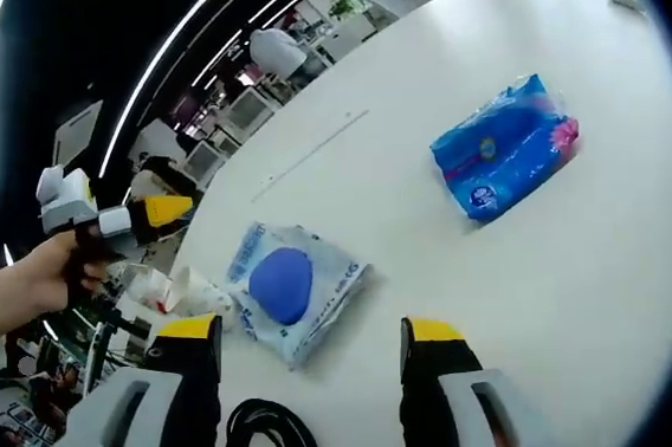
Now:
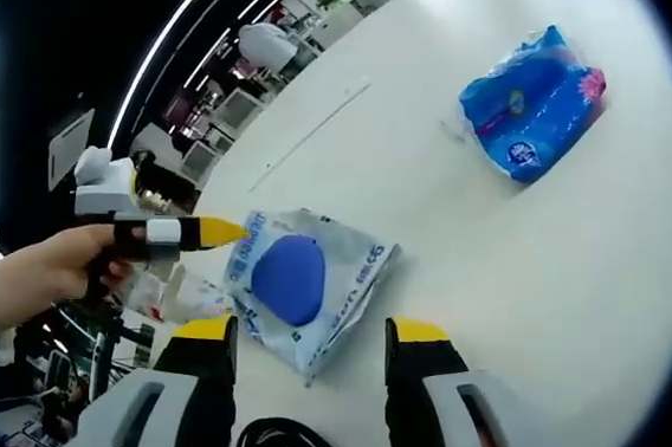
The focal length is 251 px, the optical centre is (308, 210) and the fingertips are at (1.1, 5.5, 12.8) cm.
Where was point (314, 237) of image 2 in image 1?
[305, 251]
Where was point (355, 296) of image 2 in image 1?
[332, 303]
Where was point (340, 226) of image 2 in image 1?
[326, 244]
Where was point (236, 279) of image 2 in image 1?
[235, 281]
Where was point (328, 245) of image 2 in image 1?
[316, 259]
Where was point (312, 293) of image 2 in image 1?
[300, 298]
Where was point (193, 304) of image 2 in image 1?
[198, 301]
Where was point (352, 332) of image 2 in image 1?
[327, 332]
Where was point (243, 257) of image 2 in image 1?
[243, 262]
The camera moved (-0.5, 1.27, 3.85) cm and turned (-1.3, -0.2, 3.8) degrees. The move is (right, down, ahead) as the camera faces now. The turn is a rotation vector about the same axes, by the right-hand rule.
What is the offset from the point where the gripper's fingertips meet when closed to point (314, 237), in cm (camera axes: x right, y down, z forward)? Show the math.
In image 1: (305, 251)
Lens distortion: small
With the camera's turn undone = (305, 251) rotated by (1.3, 0.2, -3.8) degrees = (308, 245)
Disparity in y = 245 - 237 = 8 px, too small to triangulate
Depth by eye ~ 22.2 cm
Right of the camera = (x - centre x) * depth / focal length = (314 - 308) * 22.2 / 251 = 0.5 cm
Down from the camera = (y - centre y) * depth / focal length = (237 - 210) * 22.2 / 251 = 2.4 cm
Offset = (right, down, depth) - fingertips = (0.5, 2.4, 22.2) - (1.1, 5.5, 12.8) = (-0.6, -3.1, 9.4) cm
Between the fingers? no
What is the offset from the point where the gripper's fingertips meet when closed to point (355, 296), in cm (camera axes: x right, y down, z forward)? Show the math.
In image 1: (332, 303)
Lens distortion: small
With the camera's turn undone = (332, 303) rotated by (1.3, 0.2, -3.8) degrees = (339, 295)
Disparity in x = 339 - 355 = -16 px
Pixels from centre = 339 - 308 = 31 px
Depth = (focal length * move right - pixels from centre * move ahead) / disparity = (251 * (-0.5) - 31 * 3.85) / (-16) = (-125.5 - 119.35) / (-16) = -244.85 / (-16) = 15.3 cm
Right of the camera ~ 3.0 cm
Down from the camera ~ 5.5 cm
Offset = (right, down, depth) - fingertips = (3.0, 5.5, 15.3) - (1.1, 5.5, 12.8) = (1.9, 0.0, 2.5) cm
Between the fingers? no
